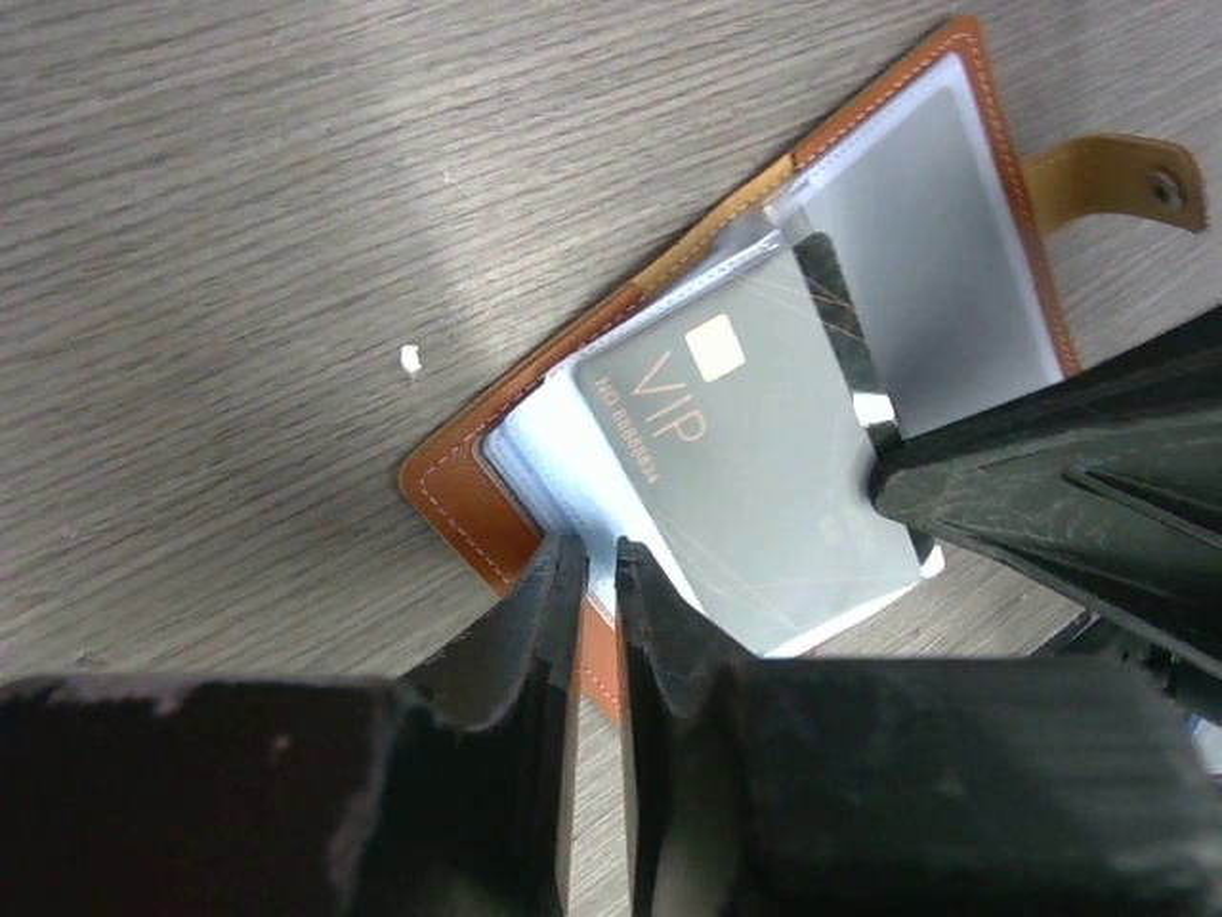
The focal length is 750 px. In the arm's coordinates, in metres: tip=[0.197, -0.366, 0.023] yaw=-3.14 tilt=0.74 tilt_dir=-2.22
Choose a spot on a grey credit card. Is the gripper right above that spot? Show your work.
Grey credit card: pixel (728, 409)
Going straight down, the gripper lands at: (590, 550)
Offset right in the image ≈ 0.025 m
Offset up in the image ≈ 0.028 m
Image right, in the arm's axes = (cos(yaw), sin(yaw)) = (cos(-3.14), sin(-3.14)) = (-1.000, -0.002)
Image up, in the arm's axes = (-sin(yaw), cos(yaw)) = (0.002, -1.000)
Move = offset right × image right + offset up × image up = 0.025 × (-1.000, -0.002) + 0.028 × (0.002, -1.000) = (-0.025, -0.028) m
New position = tip + move = (0.197, -0.366) + (-0.025, -0.028) = (0.172, -0.394) m
Distance to move = √((-0.025)² + (-0.028)²) = 0.038 m
Lined up (within 0.02 m)? 0.038 ≥ 0.02, so no
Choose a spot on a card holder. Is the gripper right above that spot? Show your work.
Card holder: pixel (1104, 172)
Going straight down, the gripper lands at: (590, 550)
Offset right in the image ≈ 0.126 m
Offset up in the image ≈ 0.075 m
Image right, in the arm's axes = (cos(yaw), sin(yaw)) = (cos(-3.14), sin(-3.14)) = (-1.000, -0.002)
Image up, in the arm's axes = (-sin(yaw), cos(yaw)) = (0.002, -1.000)
Move = offset right × image right + offset up × image up = 0.126 × (-1.000, -0.002) + 0.075 × (0.002, -1.000) = (-0.126, -0.075) m
New position = tip + move = (0.197, -0.366) + (-0.126, -0.075) = (0.071, -0.441) m
Distance to move = √((-0.126)² + (-0.075)²) = 0.147 m
Lined up (within 0.02 m)? 0.147 ≥ 0.02, so no
